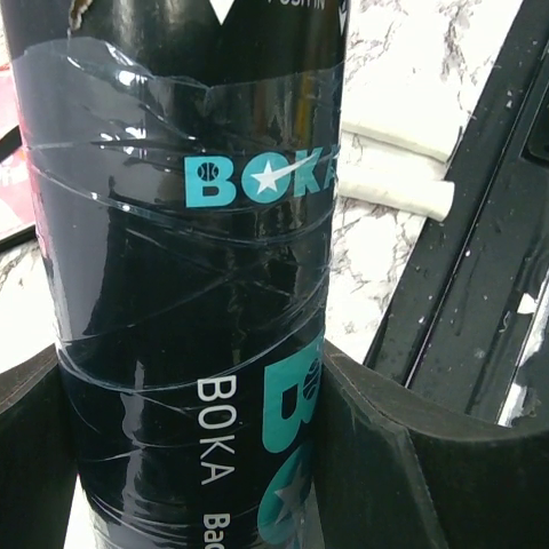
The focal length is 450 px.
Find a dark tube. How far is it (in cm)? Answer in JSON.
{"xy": [181, 229], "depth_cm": 7.7}
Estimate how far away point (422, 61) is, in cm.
40.4
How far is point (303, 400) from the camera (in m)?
0.101
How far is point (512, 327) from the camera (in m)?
0.326
